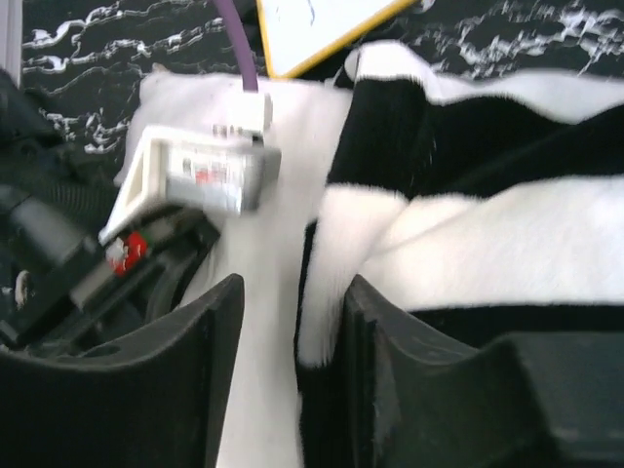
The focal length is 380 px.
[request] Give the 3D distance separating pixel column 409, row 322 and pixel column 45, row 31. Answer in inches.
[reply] 22.0 inches or so.
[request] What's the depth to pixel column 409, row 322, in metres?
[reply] 0.093 metres from the camera.
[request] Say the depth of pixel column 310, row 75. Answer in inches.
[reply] It's about 16.1 inches away.
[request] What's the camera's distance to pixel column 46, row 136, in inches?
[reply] Its depth is about 7.2 inches.
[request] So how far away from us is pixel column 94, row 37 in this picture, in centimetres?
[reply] I'd estimate 44.3 centimetres.
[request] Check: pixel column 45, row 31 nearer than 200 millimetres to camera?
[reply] No.
